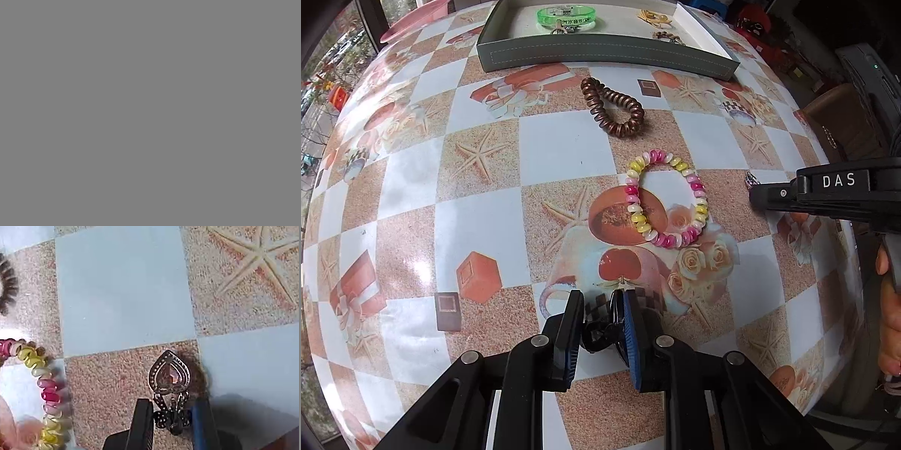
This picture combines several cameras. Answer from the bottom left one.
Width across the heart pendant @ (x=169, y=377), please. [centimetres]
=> It's about 1.6 centimetres across.
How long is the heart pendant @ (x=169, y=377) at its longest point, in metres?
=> I make the heart pendant @ (x=169, y=377) about 0.036 metres.
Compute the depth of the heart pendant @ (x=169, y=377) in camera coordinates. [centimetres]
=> Close to 13.4 centimetres.
